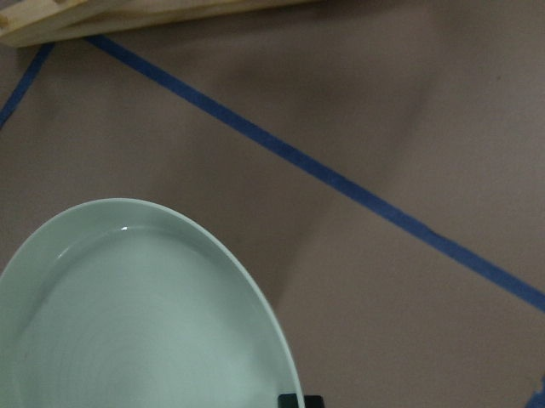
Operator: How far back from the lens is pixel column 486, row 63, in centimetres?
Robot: 24.2 centimetres
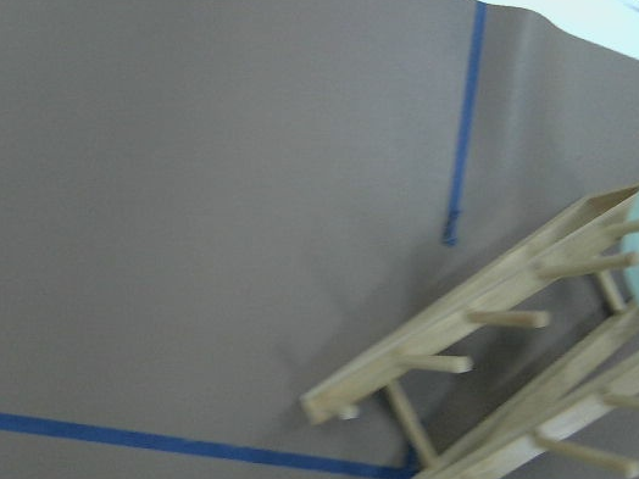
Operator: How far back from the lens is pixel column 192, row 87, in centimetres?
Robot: 40.8 centimetres
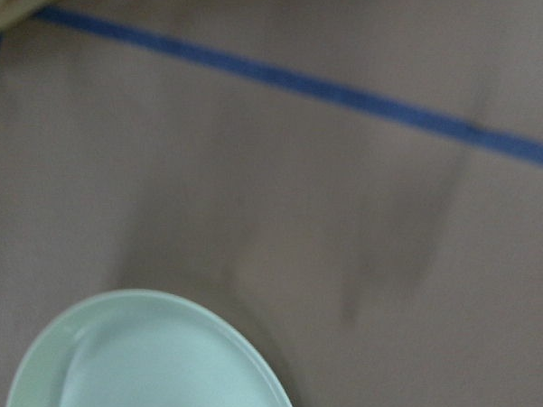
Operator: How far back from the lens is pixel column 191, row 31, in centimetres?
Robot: 24.7 centimetres
